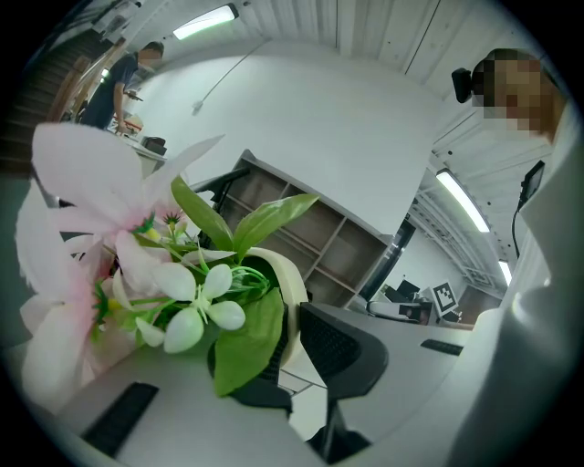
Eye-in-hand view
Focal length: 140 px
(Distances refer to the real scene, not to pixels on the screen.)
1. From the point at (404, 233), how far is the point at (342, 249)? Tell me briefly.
About 362.4 cm.
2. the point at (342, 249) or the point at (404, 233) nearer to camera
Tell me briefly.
Should be the point at (342, 249).
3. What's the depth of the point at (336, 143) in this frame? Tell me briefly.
It's roughly 74.4 cm from the lens.
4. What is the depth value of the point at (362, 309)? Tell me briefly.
289.9 cm or so.
